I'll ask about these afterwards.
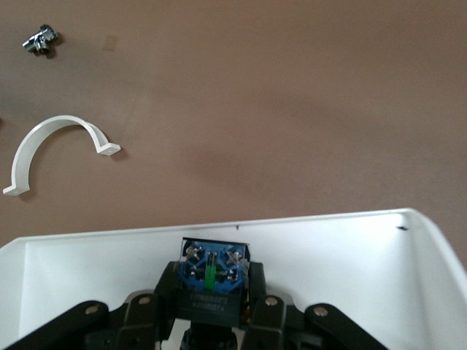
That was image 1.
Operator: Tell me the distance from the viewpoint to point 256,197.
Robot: 38.4 centimeters
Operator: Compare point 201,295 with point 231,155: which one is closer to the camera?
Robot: Point 201,295
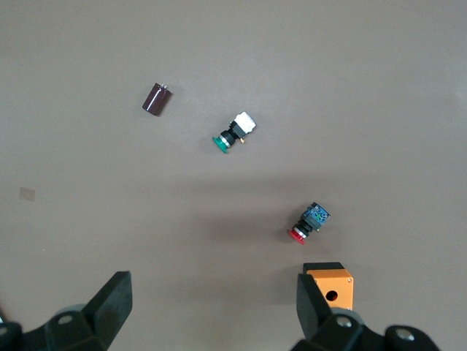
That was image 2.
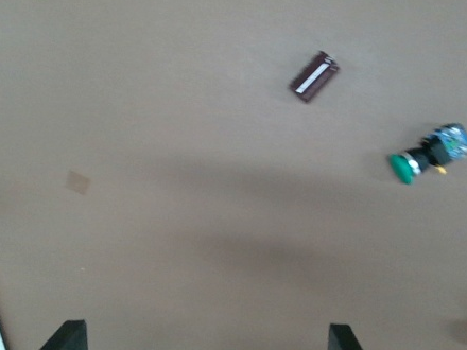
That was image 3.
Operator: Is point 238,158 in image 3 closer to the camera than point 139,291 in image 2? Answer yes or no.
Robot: Yes
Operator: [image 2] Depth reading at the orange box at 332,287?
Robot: 50.8 centimeters
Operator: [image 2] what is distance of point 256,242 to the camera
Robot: 56.1 centimeters
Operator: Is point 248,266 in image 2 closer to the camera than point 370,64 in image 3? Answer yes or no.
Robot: No
